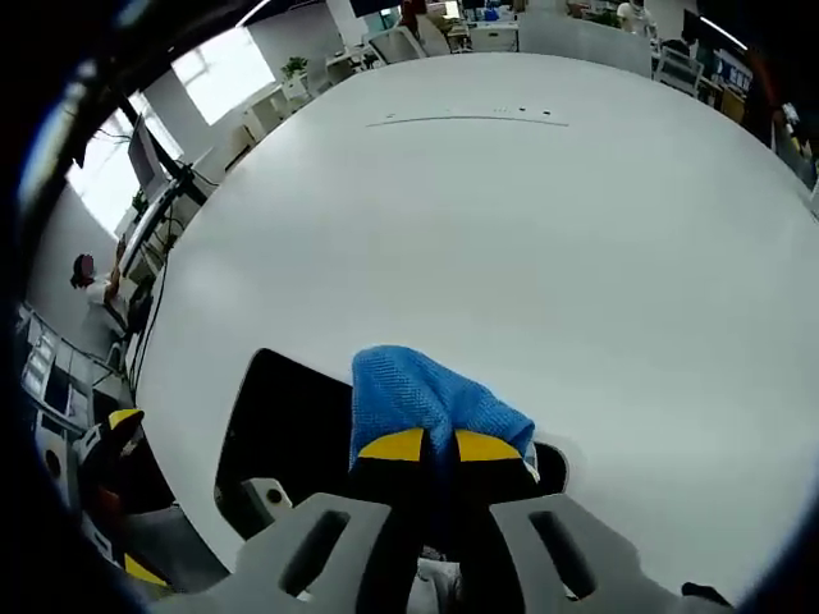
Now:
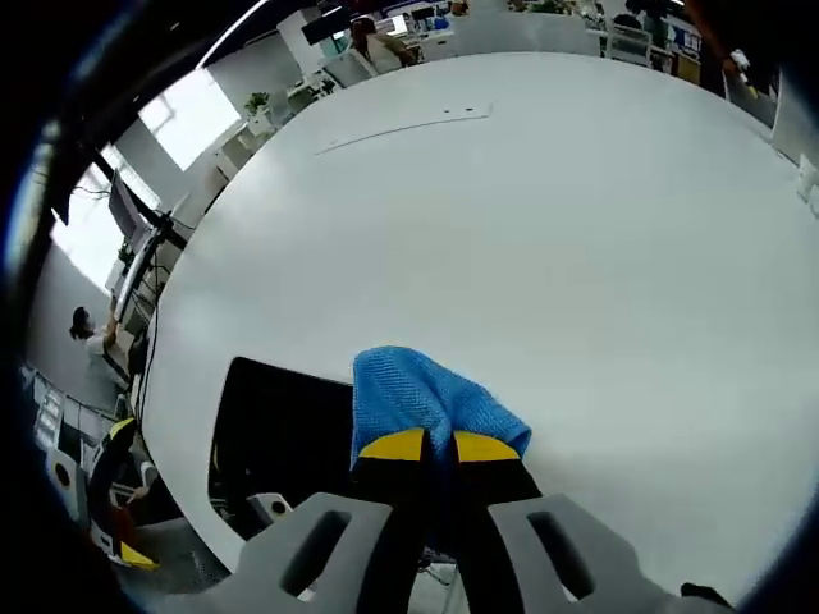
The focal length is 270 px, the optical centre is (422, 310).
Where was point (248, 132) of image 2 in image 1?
[281, 95]
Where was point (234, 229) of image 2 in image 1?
[259, 196]
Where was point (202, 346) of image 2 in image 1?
[211, 323]
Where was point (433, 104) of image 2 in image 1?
[492, 98]
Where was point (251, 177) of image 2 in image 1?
[282, 143]
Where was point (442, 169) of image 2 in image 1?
[510, 174]
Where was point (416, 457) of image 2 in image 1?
on the gripper
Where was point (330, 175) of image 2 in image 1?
[377, 155]
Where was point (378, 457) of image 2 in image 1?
on the gripper
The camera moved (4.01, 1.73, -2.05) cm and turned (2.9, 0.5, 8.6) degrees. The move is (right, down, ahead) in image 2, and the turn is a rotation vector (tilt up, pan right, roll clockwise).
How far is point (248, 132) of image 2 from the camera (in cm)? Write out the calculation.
Same point in image 1: (281, 95)
Lens distortion: too large to triangulate
Depth by eye ~ 277.2 cm
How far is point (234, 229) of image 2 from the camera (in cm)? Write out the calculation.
Same point in image 1: (259, 196)
Lens distortion: too large to triangulate
Depth by eye ~ 36.1 cm
